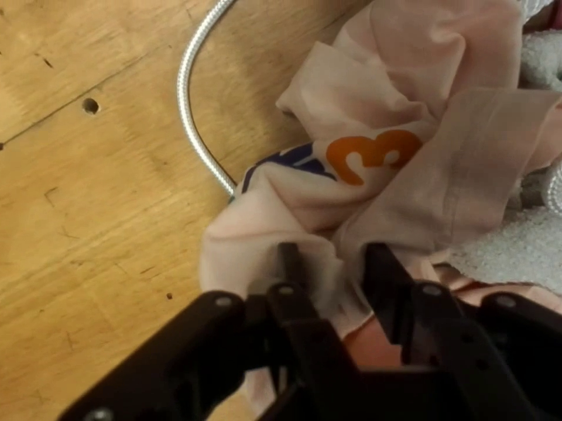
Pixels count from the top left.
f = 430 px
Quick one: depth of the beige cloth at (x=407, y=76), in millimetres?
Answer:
199 millimeters or so.
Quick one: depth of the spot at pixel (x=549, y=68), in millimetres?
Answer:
186 millimeters or so.
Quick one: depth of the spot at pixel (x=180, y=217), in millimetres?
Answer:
274 millimeters or so.
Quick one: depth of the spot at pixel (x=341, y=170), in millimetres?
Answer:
186 millimeters or so.
